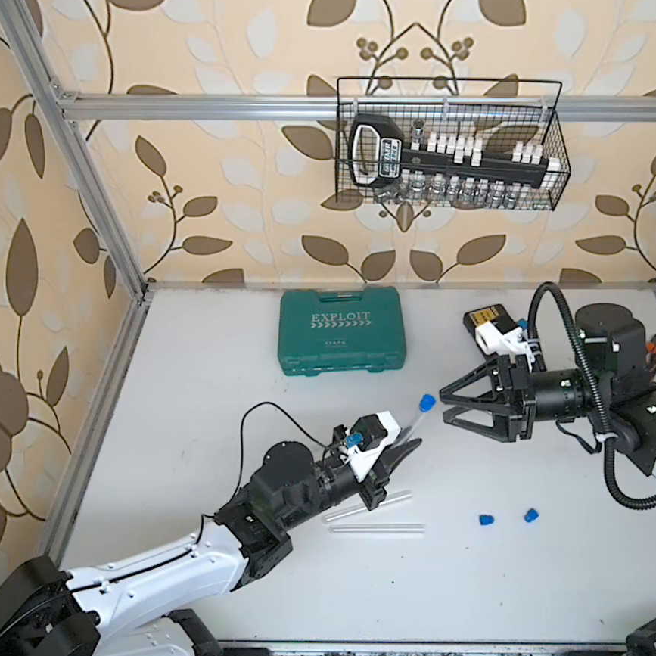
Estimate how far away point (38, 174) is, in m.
0.926
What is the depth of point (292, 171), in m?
1.031
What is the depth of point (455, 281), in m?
1.259
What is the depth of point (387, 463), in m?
0.685
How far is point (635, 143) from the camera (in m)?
0.994
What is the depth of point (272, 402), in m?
0.661
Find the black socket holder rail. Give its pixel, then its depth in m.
(377, 156), 0.864 m
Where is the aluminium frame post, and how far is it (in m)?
(88, 159), 1.020 m
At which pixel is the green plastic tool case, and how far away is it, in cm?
(323, 329), 108.9 cm
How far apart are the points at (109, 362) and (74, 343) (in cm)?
15.3
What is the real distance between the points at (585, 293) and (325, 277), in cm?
57.3
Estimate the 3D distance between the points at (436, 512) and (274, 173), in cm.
67.1
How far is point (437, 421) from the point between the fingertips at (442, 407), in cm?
3.3
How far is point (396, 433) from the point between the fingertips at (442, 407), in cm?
6.7
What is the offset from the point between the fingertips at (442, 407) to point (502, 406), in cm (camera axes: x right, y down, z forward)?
5.5, -0.9, -6.6
